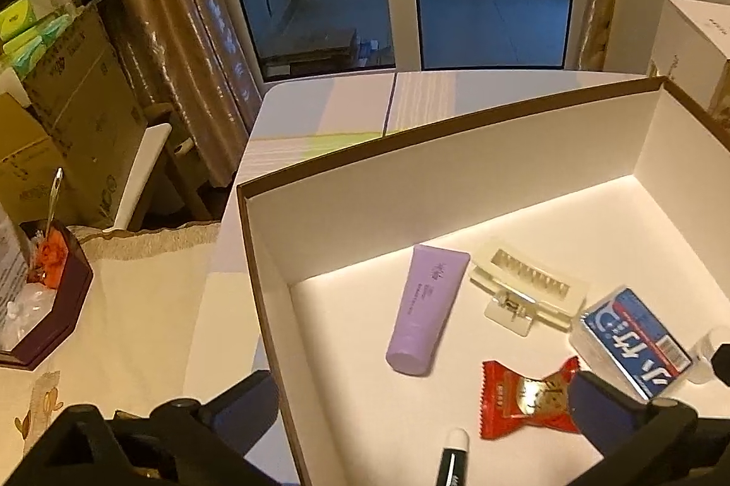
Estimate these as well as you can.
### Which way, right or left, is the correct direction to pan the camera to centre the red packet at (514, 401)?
right

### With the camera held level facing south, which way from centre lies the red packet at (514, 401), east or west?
west

